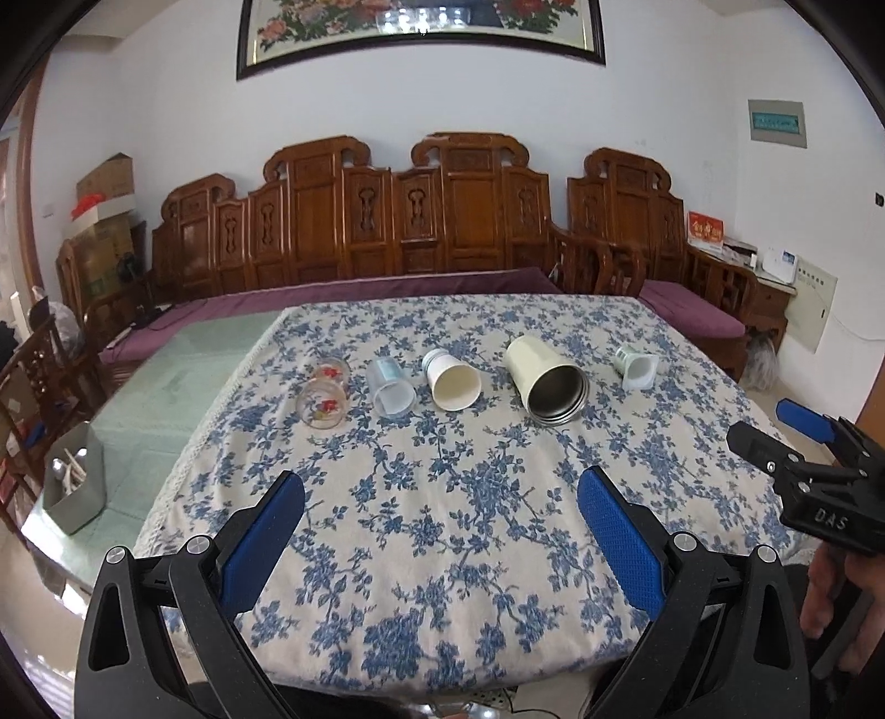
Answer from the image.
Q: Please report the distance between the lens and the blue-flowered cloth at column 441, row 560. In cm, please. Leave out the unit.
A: 28.5
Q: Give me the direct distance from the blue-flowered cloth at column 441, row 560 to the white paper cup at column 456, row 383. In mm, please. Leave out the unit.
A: 241
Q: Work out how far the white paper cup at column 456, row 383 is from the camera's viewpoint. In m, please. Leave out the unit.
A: 0.461
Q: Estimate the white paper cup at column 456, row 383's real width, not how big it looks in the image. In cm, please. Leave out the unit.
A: 6.8
